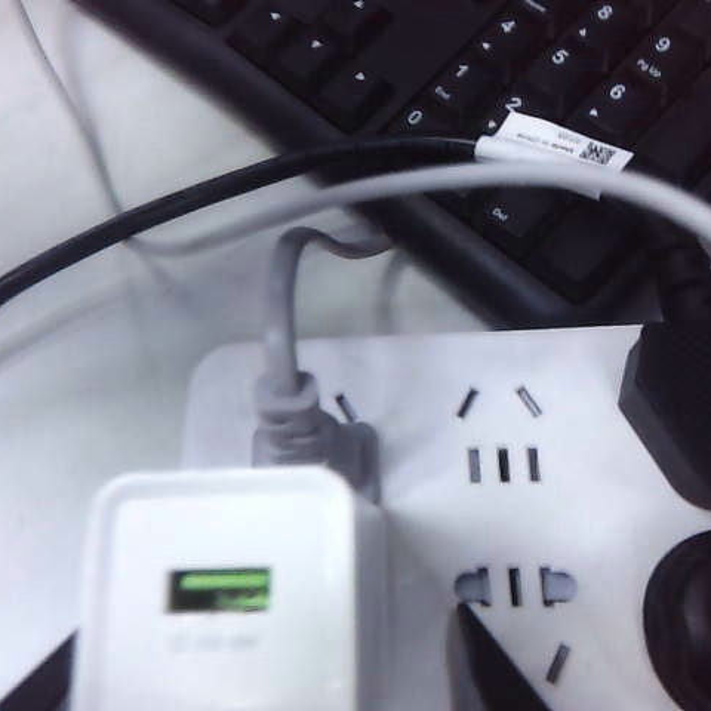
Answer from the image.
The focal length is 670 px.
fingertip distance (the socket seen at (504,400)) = 78 millimeters
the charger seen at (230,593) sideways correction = 5 millimeters to the left
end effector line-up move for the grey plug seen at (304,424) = 0 millimeters to the right; 9 millimeters up
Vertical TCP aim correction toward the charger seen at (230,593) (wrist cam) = Up
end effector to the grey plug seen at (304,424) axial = 32 millimeters
